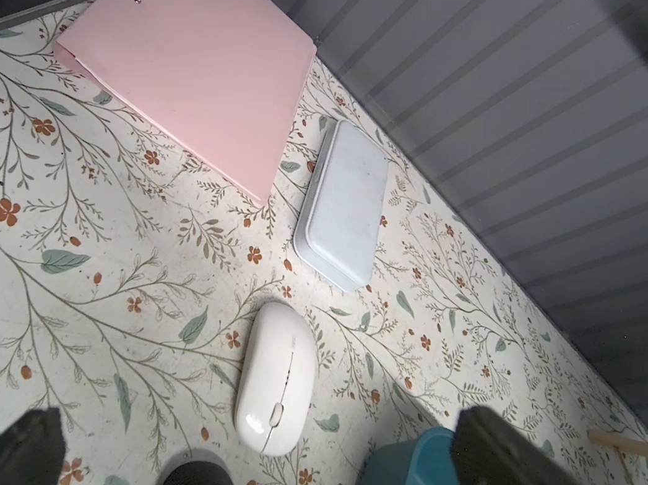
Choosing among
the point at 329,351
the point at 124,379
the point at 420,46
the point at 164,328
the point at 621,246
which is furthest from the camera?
the point at 621,246

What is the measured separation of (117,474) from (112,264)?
13.0cm

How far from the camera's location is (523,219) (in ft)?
2.293

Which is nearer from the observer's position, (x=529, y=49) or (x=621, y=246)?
(x=529, y=49)

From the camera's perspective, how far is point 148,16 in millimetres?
385

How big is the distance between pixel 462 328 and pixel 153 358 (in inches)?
15.96

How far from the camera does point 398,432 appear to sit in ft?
1.441

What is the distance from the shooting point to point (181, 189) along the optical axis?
0.363 metres

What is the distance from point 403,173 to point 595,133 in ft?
0.769

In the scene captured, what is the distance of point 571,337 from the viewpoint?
2.645ft

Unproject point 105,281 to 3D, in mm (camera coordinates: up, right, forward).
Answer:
(-28, -164, 293)

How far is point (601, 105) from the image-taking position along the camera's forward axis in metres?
0.564

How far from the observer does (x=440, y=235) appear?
63.1cm

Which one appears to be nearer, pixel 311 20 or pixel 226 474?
pixel 226 474

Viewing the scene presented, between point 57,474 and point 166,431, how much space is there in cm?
21.7

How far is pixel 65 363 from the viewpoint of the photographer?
0.848ft

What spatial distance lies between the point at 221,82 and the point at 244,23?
0.374 ft

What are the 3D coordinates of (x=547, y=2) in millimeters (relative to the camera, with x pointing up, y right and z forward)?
(265, 254, 511)

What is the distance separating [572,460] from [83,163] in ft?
2.211

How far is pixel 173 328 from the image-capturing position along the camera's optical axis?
0.318m

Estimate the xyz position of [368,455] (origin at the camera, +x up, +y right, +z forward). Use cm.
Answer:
(-17.5, 3.4, 40.6)

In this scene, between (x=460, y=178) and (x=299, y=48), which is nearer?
(x=299, y=48)

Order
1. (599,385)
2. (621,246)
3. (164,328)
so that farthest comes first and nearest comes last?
(599,385)
(621,246)
(164,328)
